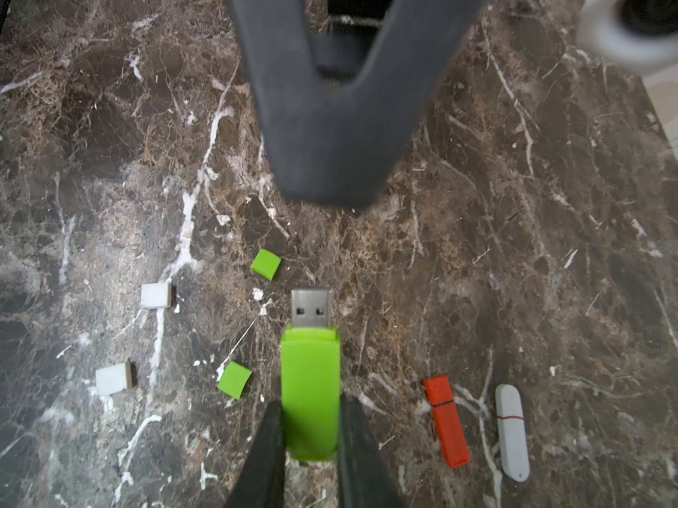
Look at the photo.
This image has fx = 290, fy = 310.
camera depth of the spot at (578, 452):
24.4 centimeters.
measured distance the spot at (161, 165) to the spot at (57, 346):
14.0 centimeters.
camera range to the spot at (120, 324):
18.5 centimeters.
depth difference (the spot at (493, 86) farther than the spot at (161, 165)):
11.5 centimeters.
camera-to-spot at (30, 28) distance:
22.3 centimeters.
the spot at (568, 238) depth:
30.2 centimeters.
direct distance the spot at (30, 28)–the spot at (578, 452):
56.5 centimeters.
